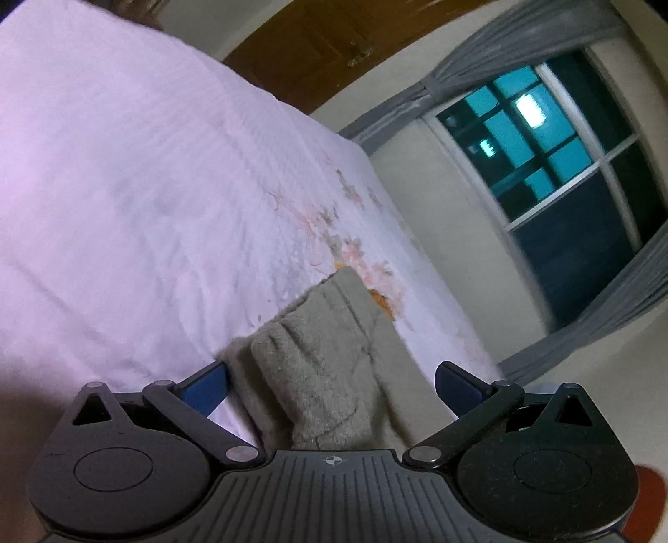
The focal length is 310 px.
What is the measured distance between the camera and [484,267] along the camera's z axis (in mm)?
1619

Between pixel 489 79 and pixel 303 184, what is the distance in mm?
1673

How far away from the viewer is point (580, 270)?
1511mm

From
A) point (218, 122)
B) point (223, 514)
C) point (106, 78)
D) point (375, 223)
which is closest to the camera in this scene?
point (223, 514)

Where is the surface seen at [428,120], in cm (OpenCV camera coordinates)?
(52.7, -95.0, 152.2)

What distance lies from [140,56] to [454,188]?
1667 mm

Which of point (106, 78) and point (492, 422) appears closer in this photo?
point (492, 422)

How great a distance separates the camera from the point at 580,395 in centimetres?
6.9

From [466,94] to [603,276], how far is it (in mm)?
1426

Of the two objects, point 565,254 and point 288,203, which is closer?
point 288,203

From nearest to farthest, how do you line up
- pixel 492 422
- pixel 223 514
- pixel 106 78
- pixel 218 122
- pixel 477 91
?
pixel 223 514 → pixel 492 422 → pixel 106 78 → pixel 218 122 → pixel 477 91

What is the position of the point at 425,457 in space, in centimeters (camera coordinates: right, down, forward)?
(2.0, 3.8, 6.1)

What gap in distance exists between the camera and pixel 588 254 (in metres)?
1.471

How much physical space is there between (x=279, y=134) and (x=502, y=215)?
162.6cm

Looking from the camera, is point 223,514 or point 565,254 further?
point 565,254

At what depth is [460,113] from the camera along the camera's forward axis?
148.9cm

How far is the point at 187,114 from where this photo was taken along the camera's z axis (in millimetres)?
171

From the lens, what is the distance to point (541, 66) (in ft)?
4.001

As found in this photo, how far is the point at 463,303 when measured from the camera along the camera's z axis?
1683mm

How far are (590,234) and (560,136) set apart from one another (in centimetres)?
63.3

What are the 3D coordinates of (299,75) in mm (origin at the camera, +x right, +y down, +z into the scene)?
(-208, -1279, 1542)

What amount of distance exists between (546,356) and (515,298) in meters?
0.419

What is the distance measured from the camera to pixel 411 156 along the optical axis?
1559 millimetres
